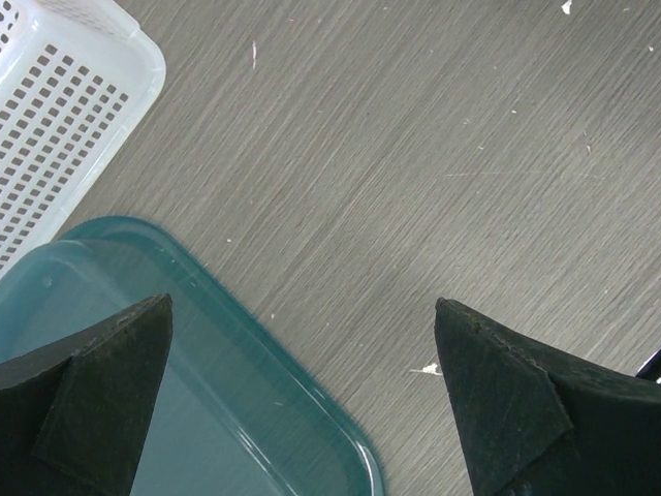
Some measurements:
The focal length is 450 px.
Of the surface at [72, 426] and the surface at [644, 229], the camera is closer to the surface at [72, 426].
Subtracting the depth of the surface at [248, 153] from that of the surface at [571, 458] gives -298 mm.
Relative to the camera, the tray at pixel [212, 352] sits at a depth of 364 mm.
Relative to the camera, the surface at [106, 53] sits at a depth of 357 mm.
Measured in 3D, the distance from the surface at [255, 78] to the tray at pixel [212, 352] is 233 mm.
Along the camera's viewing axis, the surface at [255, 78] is 375 mm out.
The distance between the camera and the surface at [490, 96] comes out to 333 mm.
